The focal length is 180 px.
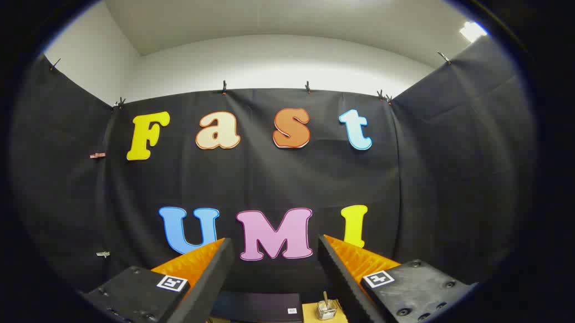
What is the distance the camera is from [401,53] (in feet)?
5.21

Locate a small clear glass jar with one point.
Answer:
(326, 308)

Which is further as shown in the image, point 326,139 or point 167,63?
point 167,63

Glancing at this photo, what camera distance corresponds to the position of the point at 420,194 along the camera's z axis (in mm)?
794

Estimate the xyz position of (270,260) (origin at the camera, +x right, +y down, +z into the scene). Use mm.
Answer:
(-68, 526, 705)

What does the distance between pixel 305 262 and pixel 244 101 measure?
0.97 meters

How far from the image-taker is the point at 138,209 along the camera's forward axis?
25.85 inches

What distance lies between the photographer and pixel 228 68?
1207 mm

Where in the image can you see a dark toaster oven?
(257, 315)

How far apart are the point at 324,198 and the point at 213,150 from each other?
573mm

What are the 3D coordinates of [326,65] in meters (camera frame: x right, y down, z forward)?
(0.365, -0.966, 1.336)

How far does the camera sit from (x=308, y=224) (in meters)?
0.76

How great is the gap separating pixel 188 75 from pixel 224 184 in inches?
45.19

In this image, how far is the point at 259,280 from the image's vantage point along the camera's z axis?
669 mm

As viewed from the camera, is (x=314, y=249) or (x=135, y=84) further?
(x=135, y=84)

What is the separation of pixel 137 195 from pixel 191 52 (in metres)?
1.54

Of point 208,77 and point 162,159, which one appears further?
point 208,77

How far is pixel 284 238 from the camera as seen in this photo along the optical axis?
736 mm

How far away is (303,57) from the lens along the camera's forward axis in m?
1.33
